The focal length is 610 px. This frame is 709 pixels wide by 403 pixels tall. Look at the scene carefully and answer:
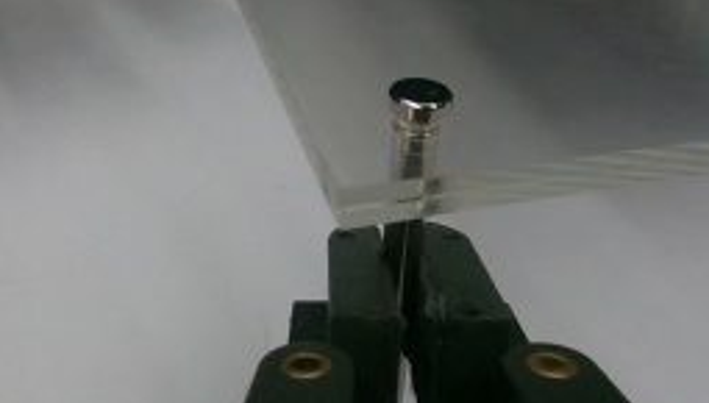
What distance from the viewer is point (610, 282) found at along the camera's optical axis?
0.540ft

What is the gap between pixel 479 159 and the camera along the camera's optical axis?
19.3 centimetres

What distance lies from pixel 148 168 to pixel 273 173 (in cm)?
3.8

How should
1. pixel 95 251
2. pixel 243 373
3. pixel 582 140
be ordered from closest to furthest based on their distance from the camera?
1. pixel 243 373
2. pixel 95 251
3. pixel 582 140

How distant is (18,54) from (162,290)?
120 mm

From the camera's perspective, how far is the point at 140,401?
0.136 m

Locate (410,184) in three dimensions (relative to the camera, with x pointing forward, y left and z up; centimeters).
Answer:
(8.3, -0.8, 0.2)

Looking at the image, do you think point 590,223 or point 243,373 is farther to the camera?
point 590,223

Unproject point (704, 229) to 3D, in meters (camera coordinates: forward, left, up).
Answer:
(0.178, -0.102, -0.008)

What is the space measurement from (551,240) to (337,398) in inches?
4.89

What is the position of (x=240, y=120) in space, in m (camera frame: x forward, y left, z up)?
(0.199, 0.037, 0.026)

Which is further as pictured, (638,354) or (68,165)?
(68,165)

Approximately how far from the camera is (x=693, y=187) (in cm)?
18.9

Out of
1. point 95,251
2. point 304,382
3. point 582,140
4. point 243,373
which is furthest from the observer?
point 582,140

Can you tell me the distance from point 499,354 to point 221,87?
16.0 cm

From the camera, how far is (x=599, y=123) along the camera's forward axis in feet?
0.677

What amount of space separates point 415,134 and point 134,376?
0.097 m

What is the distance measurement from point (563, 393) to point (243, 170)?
0.444ft

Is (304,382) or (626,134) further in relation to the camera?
(626,134)

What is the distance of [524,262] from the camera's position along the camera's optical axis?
16.7 centimetres

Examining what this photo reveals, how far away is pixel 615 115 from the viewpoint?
20.9 centimetres

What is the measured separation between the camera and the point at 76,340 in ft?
0.476

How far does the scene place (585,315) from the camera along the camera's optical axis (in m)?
0.157
